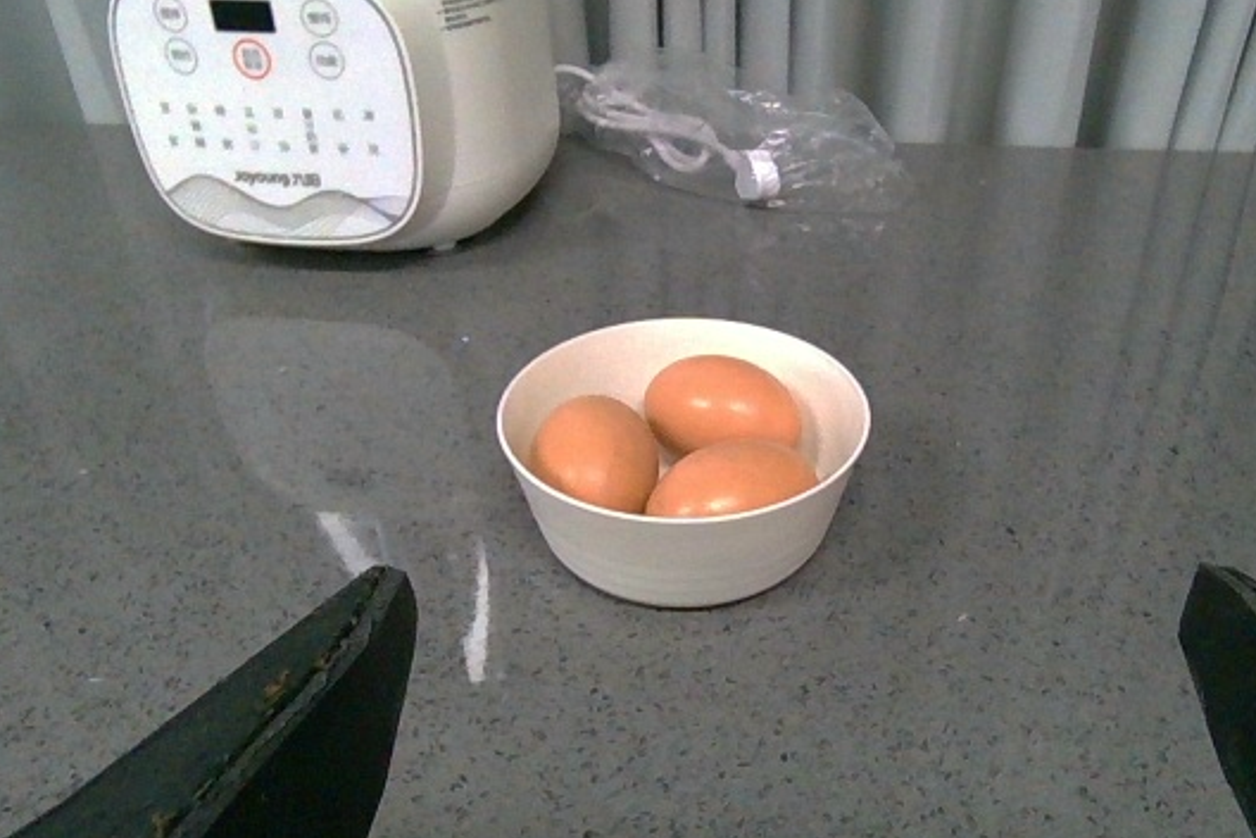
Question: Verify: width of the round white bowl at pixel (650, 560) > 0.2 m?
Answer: no

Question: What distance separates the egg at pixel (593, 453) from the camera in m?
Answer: Looks like 0.291 m.

